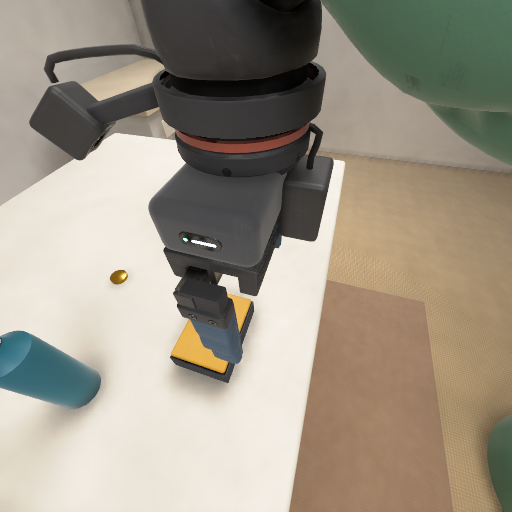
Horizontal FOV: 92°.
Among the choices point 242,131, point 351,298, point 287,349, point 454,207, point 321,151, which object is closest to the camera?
point 242,131

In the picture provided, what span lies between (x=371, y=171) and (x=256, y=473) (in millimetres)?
2434

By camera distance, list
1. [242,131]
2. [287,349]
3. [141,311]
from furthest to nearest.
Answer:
[141,311] → [287,349] → [242,131]

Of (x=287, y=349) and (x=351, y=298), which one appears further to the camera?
(x=351, y=298)

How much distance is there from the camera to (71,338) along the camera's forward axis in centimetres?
46.8

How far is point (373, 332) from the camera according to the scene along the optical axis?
124.9 centimetres

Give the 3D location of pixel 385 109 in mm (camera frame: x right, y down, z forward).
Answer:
(1105, -1250, 2091)

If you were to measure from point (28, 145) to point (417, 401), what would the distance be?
265.4cm

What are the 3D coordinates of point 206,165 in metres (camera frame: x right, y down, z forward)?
(-0.020, -0.037, 0.101)

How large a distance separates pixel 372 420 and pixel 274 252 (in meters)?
0.910

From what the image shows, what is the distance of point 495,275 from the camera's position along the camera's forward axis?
1463 mm

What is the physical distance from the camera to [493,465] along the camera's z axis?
0.877 m

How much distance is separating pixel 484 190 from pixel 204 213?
9.007ft

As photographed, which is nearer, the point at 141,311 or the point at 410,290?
the point at 141,311

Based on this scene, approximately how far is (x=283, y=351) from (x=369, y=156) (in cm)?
251.6

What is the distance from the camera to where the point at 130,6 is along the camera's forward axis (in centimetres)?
211.2

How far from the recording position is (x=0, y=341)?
27.2 cm

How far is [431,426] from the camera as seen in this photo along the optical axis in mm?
988

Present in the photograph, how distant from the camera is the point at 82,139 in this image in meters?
0.116

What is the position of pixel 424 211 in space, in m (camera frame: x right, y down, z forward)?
(1.280, -0.338, 1.861)

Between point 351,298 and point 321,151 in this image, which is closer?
point 351,298

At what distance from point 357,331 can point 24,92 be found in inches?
96.89

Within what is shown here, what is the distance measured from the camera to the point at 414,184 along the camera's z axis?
2093 millimetres
